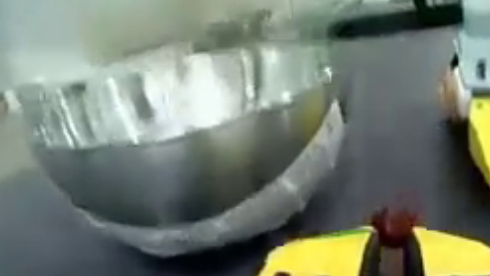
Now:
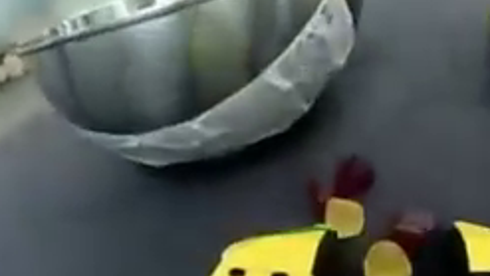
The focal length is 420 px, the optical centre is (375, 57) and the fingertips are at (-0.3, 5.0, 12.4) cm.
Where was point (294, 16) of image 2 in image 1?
[298, 128]
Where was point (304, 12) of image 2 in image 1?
[310, 126]
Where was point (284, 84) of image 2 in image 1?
[291, 186]
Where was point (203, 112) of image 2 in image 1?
[223, 211]
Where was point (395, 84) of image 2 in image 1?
[367, 176]
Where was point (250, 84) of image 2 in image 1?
[264, 187]
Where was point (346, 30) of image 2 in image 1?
[339, 137]
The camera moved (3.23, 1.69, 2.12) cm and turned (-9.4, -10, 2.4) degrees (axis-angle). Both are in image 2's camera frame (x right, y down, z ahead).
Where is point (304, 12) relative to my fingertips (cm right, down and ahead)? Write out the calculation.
Same point in image 1: (310, 126)
Lens distortion: small
Corrected for the turn = (310, 126) rotated by (9.4, 10, -2.4) degrees = (386, 57)
Shift in x = 386 − 304 = 82 px
Pixels from centre = 386 − 375 = 11 px
Depth = (focal length × move right − pixels from centre × move ahead) ÷ shift = (420 × 3.23 − 11 × 2.12) ÷ 82 = (1356.6 − 23.32) ÷ 82 = 1333.28 ÷ 82 = 16.3 cm
Right of the camera = (x − centre x) × depth ÷ focal length = (304 − 375) × 16.3 ÷ 420 = -2.8 cm
Down from the camera = (y − centre y) × depth ÷ focal length = (12 − 57) × 16.3 ÷ 420 = -1.7 cm
Offset = (right, down, depth) − fingertips = (-2.8, -1.7, 16.3) − (-0.3, 5.0, 12.4) = (-2.5, -6.7, 3.9) cm
If I closed now, would that point be between the fingertips? no
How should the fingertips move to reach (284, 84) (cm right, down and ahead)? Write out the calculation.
Same point in image 1: (291, 186)
Lens distortion: small
Corrected for the turn = (291, 186) rotated by (9.4, 10, -2.4) degrees = (371, 114)
Shift in x = 371 − 284 = 87 px
Pixels from centre = 371 − 375 = -4 px
Depth = (focal length × move right − pixels from centre × move ahead) ÷ shift = (420 × 3.23 − (-4) × 2.12) ÷ 87 = (1356.6 − (-8.48)) ÷ 87 = 1365.08 ÷ 87 = 15.7 cm
Right of the camera = (x − centre x) × depth ÷ focal length = (284 − 375) × 15.7 ÷ 420 = -3.4 cm
Down from the camera = (y − centre y) × depth ÷ focal length = (84 − 57) × 15.7 ÷ 420 = 1.0 cm
Offset = (right, down, depth) − fingertips = (-3.4, 1.0, 15.7) − (-0.3, 5.0, 12.4) = (-3.1, -4.0, 3.3) cm
If I closed now, would that point be between the fingertips? no
